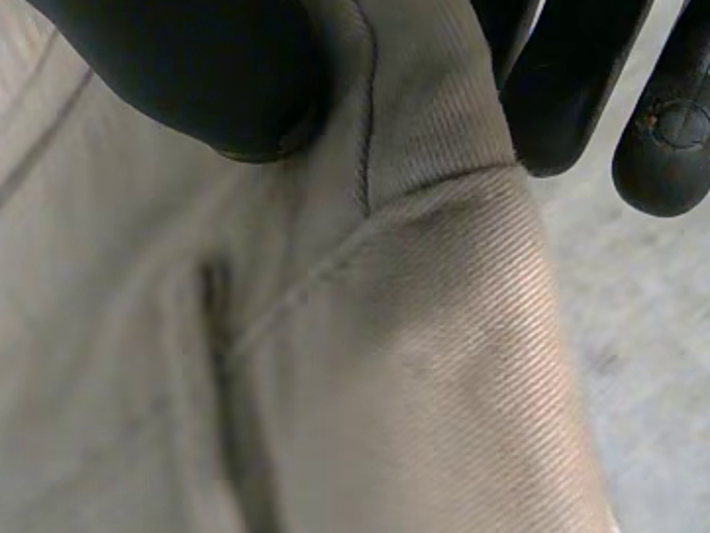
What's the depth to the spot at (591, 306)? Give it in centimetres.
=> 72.8 centimetres.
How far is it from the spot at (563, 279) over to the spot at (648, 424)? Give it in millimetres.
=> 153 millimetres.
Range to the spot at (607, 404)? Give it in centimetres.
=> 72.4 centimetres.
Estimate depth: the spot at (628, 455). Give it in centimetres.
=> 71.3 centimetres.
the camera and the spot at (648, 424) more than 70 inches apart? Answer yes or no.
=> No.
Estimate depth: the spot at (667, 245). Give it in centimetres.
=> 67.8 centimetres.
